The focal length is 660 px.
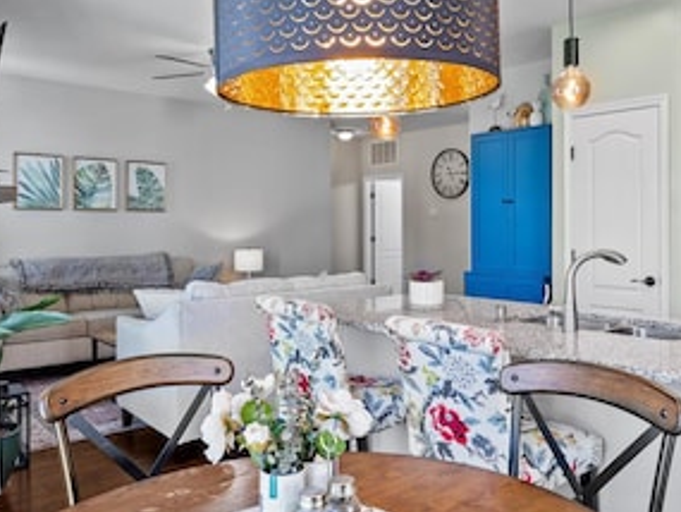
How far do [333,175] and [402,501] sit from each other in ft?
26.3

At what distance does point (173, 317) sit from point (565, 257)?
259 centimetres

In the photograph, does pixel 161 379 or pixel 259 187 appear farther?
pixel 259 187

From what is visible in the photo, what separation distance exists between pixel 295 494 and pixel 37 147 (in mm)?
6348

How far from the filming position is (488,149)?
5.34 meters

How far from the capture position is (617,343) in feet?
7.20

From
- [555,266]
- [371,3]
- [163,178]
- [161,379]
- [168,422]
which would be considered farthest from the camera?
[163,178]

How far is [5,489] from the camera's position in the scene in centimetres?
347

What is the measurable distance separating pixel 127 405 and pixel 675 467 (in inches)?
129

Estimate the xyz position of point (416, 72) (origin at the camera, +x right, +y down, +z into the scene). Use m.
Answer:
(0.16, -0.38, 1.31)

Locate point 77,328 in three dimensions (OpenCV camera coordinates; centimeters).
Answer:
(-225, 60, 594)

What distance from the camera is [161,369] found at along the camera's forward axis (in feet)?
6.02

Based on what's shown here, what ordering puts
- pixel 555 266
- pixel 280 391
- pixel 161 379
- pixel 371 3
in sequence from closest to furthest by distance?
pixel 371 3
pixel 280 391
pixel 161 379
pixel 555 266

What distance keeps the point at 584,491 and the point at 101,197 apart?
6.27m

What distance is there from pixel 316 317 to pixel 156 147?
541 centimetres

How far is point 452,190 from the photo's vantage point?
25.4ft

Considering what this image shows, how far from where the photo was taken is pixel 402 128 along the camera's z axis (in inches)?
315

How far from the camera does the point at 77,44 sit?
206 inches

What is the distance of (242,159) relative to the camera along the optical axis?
26.4 feet

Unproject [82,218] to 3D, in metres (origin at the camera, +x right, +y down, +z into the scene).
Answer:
(-2.60, -0.41, 6.89)

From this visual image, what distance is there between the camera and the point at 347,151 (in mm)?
9207

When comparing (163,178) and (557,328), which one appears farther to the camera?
(163,178)

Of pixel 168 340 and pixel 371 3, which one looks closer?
pixel 371 3
